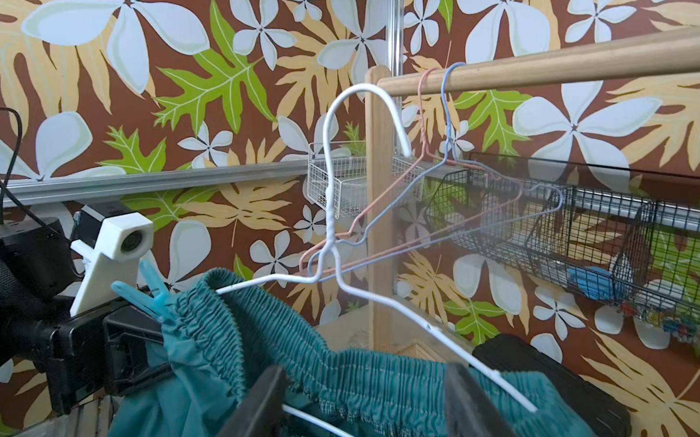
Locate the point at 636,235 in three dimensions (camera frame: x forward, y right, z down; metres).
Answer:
(0.502, 0.462, 0.025)

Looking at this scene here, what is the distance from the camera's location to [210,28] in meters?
0.622

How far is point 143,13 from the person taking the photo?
560 mm

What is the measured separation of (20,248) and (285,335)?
24.1cm

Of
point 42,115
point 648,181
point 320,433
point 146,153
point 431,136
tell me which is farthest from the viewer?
point 431,136

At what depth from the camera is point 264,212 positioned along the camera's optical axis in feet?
2.562

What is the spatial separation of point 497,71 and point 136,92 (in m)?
0.602

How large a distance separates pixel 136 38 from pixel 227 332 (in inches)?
22.69

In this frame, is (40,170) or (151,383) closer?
(151,383)

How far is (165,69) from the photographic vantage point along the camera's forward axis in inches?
23.60

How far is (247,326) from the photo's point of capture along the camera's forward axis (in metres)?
0.248

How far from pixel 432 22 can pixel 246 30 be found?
433 millimetres

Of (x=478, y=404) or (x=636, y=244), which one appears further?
(x=636, y=244)

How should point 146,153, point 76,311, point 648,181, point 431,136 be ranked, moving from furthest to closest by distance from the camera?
point 431,136
point 146,153
point 648,181
point 76,311

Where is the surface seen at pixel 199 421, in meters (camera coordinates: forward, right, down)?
(0.237, -0.103, 0.131)

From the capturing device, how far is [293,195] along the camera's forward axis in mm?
813

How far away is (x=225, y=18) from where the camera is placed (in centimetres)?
63.1

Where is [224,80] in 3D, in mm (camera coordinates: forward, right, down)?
(659, -256, -266)

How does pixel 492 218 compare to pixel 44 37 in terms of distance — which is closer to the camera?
pixel 44 37

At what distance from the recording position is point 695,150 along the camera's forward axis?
427 mm

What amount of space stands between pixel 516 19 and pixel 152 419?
30.17 inches

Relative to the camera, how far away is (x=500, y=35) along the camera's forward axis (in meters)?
0.621

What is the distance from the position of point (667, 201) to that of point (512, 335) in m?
0.389
